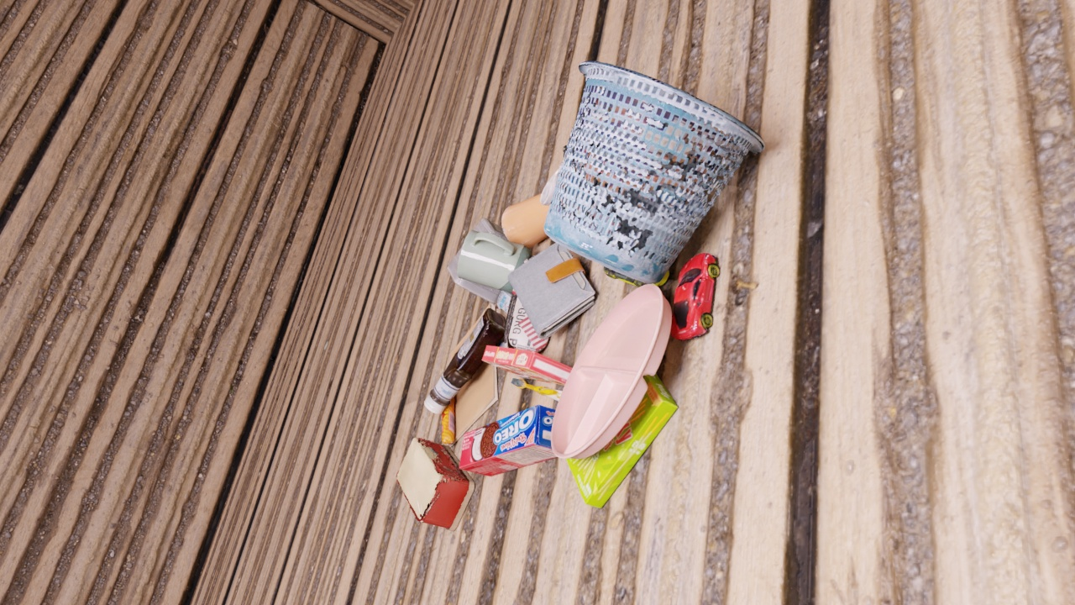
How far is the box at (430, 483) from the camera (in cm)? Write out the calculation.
Endpoints: (445, 447), (418, 520)
Actual size ~ 12.4 cm
Size in the image = sqrt((445 - 418)**2 + (520 - 447)**2) = 78 px
Focal length ~ 770 px
Distance from the camera = focal length * actual size / size in the image = 770 * 12.4 / 78 = 122.4 cm
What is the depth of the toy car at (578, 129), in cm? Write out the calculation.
Endpoints: (585, 99), (564, 158)
Actual size ~ 10.3 cm
Size in the image = sqrt((585 - 564)**2 + (158 - 99)**2) = 63 px
Distance from the camera = focal length * actual size / size in the image = 770 * 10.3 / 63 = 125.9 cm
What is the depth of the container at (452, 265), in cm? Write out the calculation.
Endpoints: (483, 218), (483, 300)
Actual size ~ 14.6 cm
Size in the image = 300 - 218 = 82 px
Distance from the camera = focal length * actual size / size in the image = 770 * 14.6 / 82 = 137.1 cm
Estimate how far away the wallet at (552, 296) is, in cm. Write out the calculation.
Endpoints: (532, 256), (573, 320)
Actual size ~ 11.0 cm
Size in the image = sqrt((573 - 532)**2 + (320 - 256)**2) = 76 px
Distance from the camera = focal length * actual size / size in the image = 770 * 11.0 / 76 = 111.4 cm
